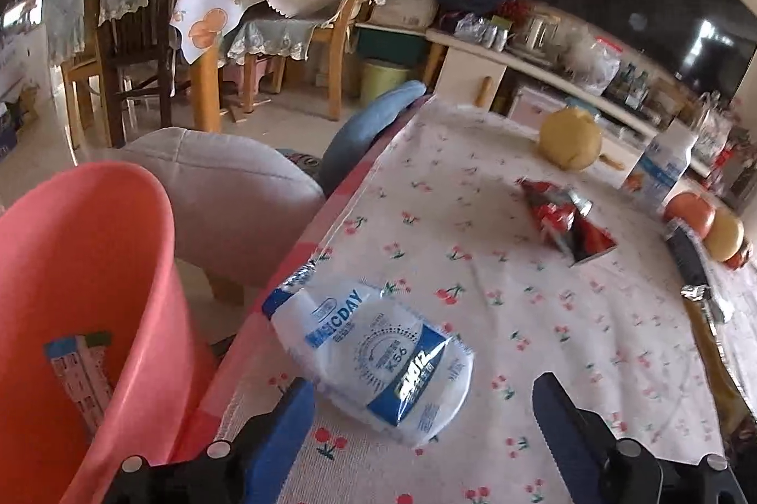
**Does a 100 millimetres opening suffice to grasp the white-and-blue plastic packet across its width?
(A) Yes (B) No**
A

